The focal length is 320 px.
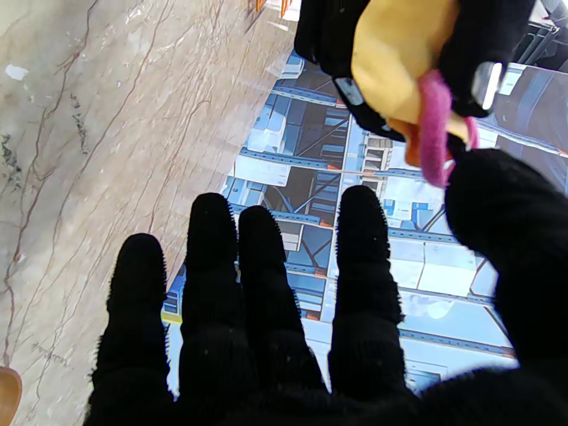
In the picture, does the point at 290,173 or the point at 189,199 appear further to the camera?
the point at 290,173

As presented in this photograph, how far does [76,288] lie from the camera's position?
0.873 feet

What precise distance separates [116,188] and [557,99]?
112.9cm

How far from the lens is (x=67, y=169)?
0.218 meters

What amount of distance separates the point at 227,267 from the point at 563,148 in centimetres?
96.4

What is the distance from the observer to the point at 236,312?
0.102 meters

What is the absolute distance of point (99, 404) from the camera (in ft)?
0.271

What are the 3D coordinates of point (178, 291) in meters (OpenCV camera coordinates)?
(-0.167, 0.123, 0.504)

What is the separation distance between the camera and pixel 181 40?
31.6 centimetres

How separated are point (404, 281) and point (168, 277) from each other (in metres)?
0.370

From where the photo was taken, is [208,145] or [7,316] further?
[208,145]

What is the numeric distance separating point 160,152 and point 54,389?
9.45 inches

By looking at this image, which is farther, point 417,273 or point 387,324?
point 417,273

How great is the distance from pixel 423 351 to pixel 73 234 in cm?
47.0

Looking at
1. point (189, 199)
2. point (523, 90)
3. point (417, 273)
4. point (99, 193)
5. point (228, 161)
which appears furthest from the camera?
point (523, 90)

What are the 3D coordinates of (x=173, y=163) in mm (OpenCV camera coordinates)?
(-133, -59, 384)

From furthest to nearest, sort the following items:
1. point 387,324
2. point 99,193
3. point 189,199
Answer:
point 189,199
point 99,193
point 387,324

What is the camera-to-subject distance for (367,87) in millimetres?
113

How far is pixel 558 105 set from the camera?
881mm

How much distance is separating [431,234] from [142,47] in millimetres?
517

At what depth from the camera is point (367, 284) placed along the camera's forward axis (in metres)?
0.103

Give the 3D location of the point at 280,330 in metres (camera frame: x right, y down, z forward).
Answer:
(-0.001, 0.037, 0.102)

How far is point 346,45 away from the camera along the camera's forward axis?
144 millimetres
